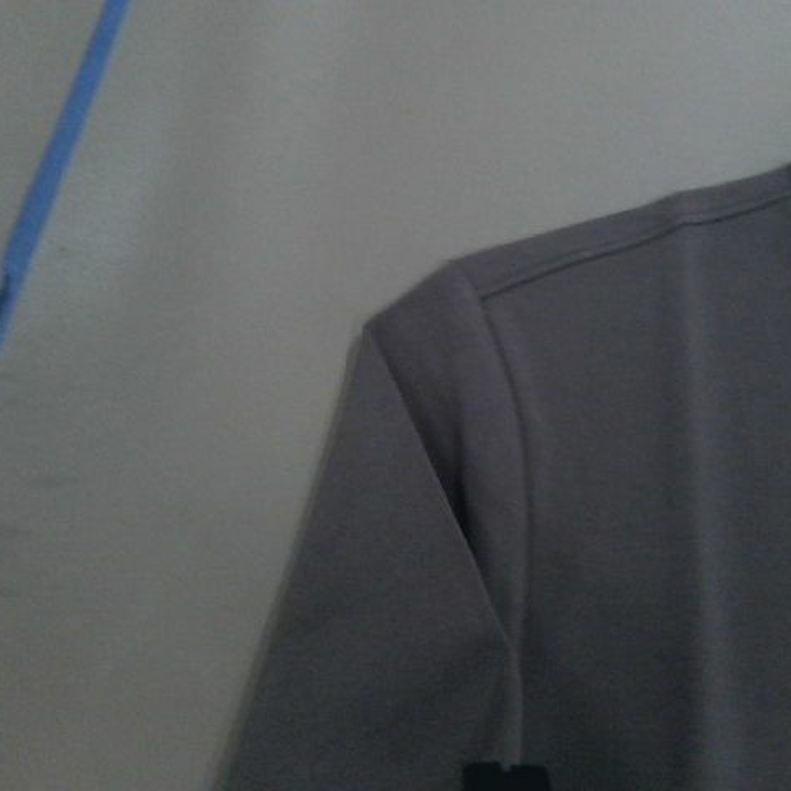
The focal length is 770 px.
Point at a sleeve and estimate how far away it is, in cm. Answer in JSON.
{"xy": [388, 688], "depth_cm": 20.9}
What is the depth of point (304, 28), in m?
0.304
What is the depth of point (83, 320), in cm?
24.9
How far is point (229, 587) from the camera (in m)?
0.218
